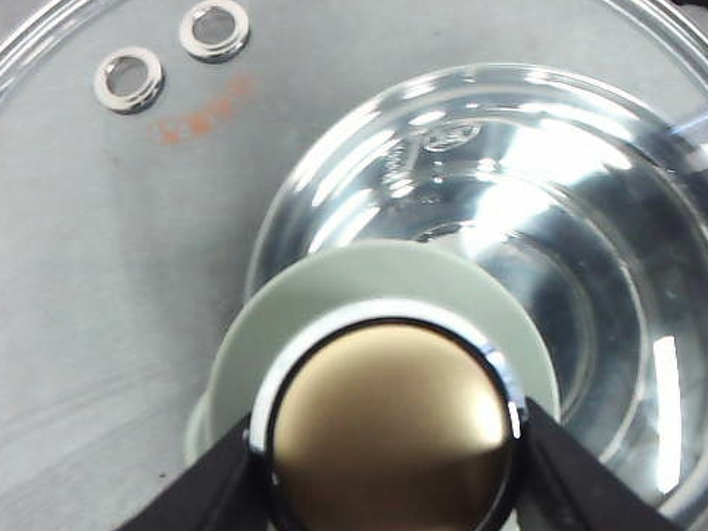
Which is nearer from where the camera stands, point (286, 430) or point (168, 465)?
point (286, 430)

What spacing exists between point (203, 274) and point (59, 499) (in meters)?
0.154

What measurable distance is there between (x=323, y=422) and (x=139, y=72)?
42.2 centimetres

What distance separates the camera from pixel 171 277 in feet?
1.435

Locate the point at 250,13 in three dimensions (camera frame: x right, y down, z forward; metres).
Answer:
(-0.072, -0.178, 0.481)

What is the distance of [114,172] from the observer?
453 millimetres

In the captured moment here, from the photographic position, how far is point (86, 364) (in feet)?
1.393

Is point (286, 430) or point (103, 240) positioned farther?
point (103, 240)

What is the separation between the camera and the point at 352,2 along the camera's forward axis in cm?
48.4

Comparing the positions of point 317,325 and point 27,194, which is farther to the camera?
point 27,194

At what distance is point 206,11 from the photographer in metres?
0.480

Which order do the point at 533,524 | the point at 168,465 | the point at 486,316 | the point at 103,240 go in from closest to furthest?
the point at 533,524, the point at 486,316, the point at 168,465, the point at 103,240

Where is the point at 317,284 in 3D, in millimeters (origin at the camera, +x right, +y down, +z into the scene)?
(-7, 4, 128)

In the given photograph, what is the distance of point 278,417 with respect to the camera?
0.346 feet

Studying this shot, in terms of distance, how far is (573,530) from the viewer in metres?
0.083

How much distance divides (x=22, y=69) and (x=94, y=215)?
11.86 inches

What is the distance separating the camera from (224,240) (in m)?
0.443

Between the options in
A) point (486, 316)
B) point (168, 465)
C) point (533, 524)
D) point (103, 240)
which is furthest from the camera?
point (103, 240)

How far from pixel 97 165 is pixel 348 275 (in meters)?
0.373

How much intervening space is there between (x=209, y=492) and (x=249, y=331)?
4.1cm

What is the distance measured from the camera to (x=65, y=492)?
0.408 meters

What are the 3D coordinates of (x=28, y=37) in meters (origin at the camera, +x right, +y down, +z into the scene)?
(-0.073, -0.051, 0.157)

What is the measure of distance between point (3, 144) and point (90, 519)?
24.5cm
